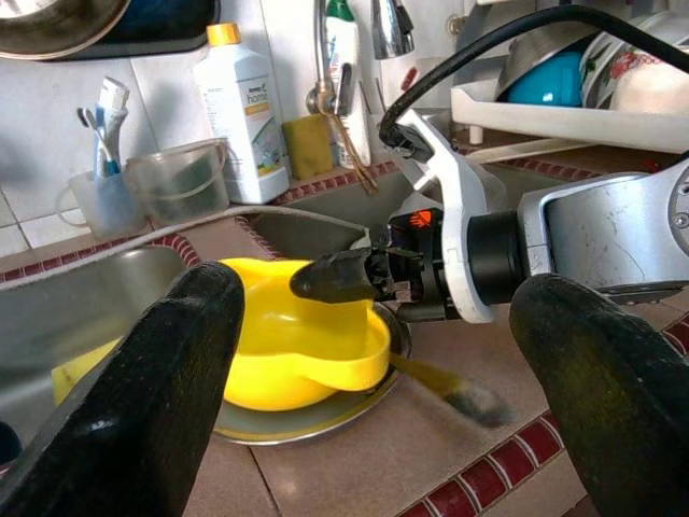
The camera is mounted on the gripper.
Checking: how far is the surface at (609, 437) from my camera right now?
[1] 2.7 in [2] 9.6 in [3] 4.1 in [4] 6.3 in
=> 1
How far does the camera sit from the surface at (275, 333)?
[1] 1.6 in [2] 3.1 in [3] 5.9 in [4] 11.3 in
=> 4
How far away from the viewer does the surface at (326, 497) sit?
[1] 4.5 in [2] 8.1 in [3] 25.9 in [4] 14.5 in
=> 2
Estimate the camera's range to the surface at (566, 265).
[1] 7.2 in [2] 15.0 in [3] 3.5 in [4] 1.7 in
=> 1
